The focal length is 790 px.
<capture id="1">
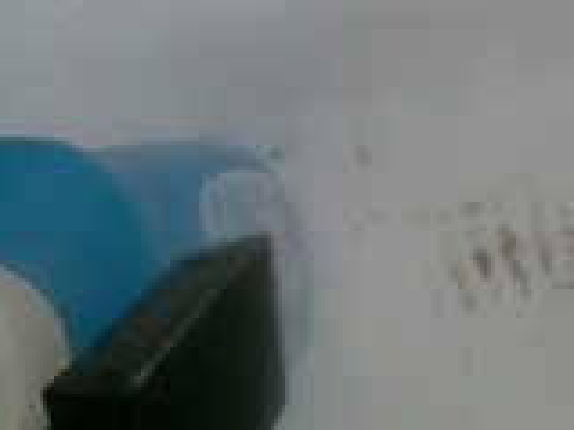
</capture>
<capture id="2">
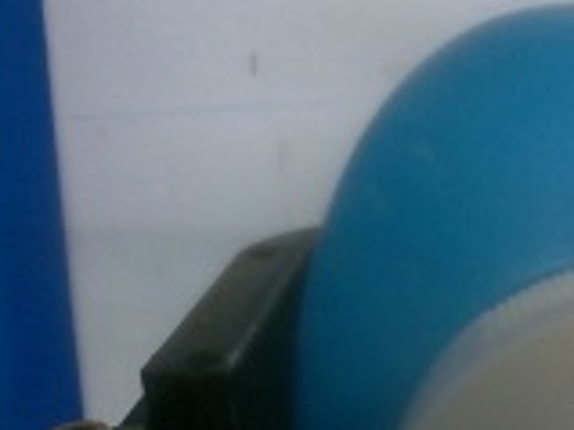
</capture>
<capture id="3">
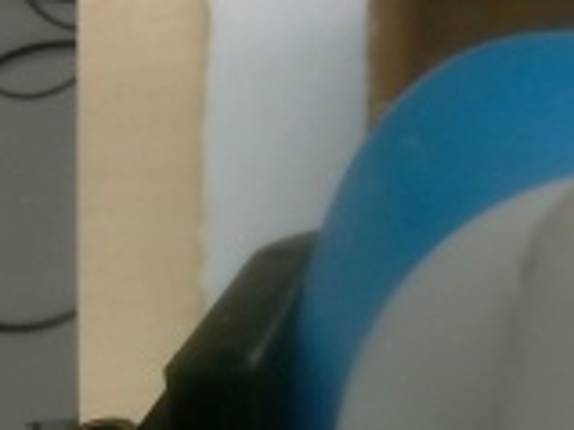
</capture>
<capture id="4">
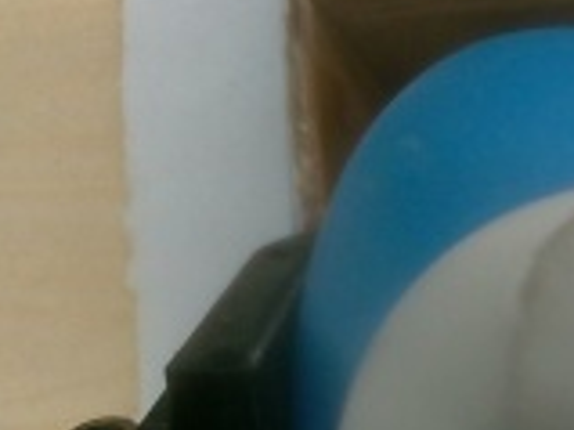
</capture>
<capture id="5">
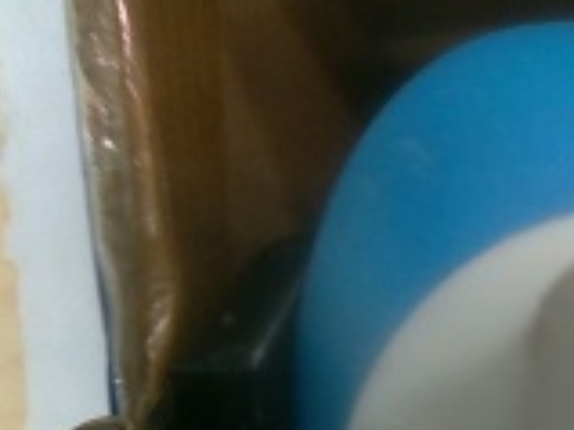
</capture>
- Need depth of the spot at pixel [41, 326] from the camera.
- 284 mm from the camera.
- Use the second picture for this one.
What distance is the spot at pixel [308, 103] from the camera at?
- About 226 mm.
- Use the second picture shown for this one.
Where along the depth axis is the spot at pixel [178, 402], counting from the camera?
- About 77 mm from the camera.
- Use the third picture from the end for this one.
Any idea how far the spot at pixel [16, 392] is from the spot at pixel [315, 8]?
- Straight line: 948 mm.
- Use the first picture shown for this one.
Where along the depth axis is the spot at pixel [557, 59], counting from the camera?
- 279 mm.
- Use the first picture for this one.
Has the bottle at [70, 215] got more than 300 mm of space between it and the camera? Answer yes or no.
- no
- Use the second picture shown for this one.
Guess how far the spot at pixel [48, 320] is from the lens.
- That's 234 mm.
